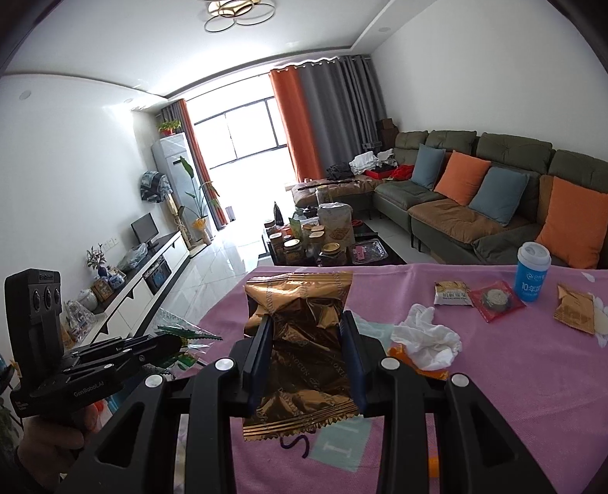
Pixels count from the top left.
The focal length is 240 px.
Which one is farther, camera-wise: the surface at x=335, y=94 or the surface at x=338, y=340?
[1] the surface at x=335, y=94
[2] the surface at x=338, y=340
1

Is the surface at x=405, y=149 at a shallower depth than the crumpled gold snack wrapper at x=303, y=335?
[1] No
[2] Yes
1

distance from camera to the surface at x=156, y=164?
[1] 288 cm
[2] 540 cm
1

depth of the surface at x=374, y=185
[1] 229 cm
[2] 479 cm
1

For this image, is the surface at x=304, y=402 less than 6.5 cm away from the camera?
[1] Yes
[2] No
2

What's the distance from my viewpoint to the surface at x=420, y=334?
[1] 24 cm
[2] 14 cm
[3] 8 cm
[4] 41 cm
1

